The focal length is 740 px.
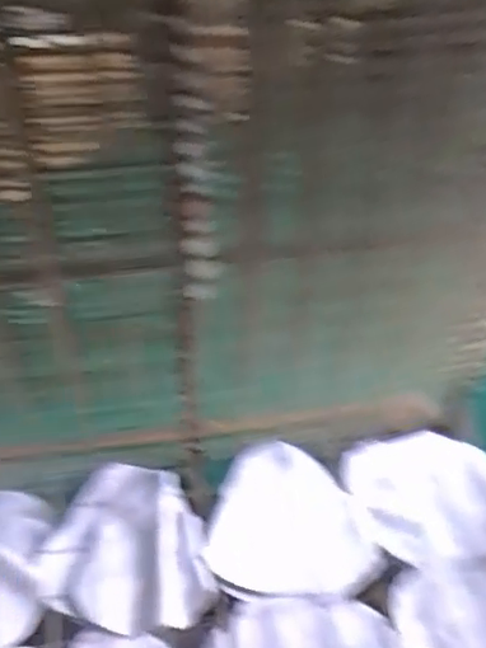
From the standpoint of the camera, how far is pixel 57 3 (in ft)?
2.85

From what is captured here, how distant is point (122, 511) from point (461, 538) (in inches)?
26.22

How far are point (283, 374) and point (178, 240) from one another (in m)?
0.43

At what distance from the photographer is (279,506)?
57.23 inches

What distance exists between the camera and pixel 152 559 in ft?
4.48

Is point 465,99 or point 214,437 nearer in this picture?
point 465,99

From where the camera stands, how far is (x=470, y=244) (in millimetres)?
1135

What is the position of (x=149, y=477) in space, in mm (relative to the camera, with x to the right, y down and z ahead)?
(-196, 322, 1524)

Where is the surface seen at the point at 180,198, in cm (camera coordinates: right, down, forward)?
(-7.8, -15.4, 91.5)

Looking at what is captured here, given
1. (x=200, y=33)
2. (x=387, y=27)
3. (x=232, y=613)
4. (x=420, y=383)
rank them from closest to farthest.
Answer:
(x=200, y=33), (x=387, y=27), (x=232, y=613), (x=420, y=383)

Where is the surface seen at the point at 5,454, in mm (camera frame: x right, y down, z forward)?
(-506, 279, 1550)

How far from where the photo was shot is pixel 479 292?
1192 millimetres

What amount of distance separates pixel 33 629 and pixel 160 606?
0.737 ft

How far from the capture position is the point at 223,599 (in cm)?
131.5

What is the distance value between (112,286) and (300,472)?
70.8 centimetres

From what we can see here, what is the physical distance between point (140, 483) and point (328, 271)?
634 millimetres

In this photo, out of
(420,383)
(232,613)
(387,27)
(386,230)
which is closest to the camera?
(387,27)

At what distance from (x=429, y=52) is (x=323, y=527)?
882 mm

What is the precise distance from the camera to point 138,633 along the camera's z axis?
1.27 meters

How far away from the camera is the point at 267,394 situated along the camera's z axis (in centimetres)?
132.1

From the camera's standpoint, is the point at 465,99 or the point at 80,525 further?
the point at 80,525

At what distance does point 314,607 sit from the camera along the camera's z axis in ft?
4.28

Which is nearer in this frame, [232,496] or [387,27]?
[387,27]
